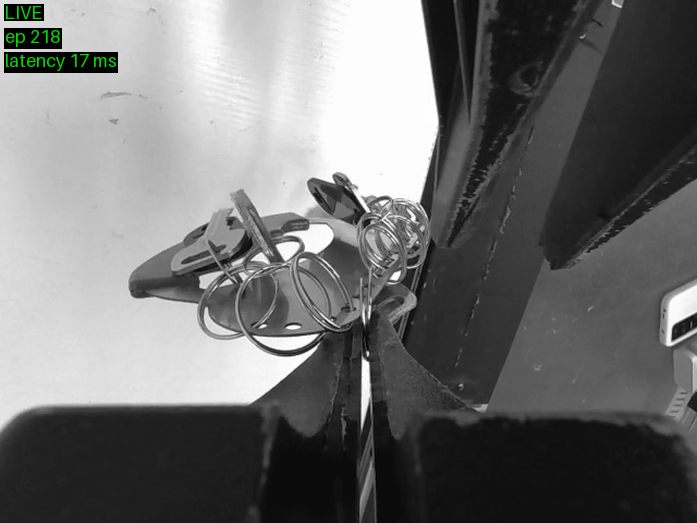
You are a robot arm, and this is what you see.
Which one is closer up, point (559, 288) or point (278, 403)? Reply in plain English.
Point (278, 403) is closer to the camera.
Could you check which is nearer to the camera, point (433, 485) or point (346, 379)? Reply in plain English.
The nearer one is point (433, 485).
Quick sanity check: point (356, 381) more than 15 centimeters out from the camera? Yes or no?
No.
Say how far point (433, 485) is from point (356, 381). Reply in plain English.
It's about 6.3 centimeters.
